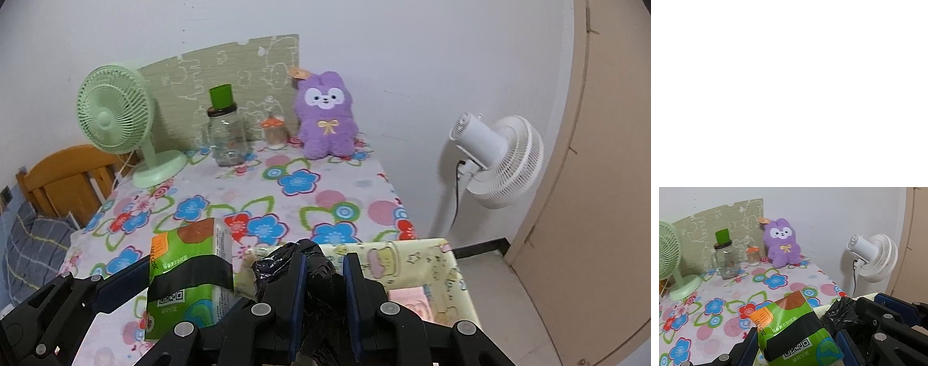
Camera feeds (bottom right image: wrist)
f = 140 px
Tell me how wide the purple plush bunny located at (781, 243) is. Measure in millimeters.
117
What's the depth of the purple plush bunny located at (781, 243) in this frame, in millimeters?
526
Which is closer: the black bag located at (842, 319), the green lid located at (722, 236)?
black bag
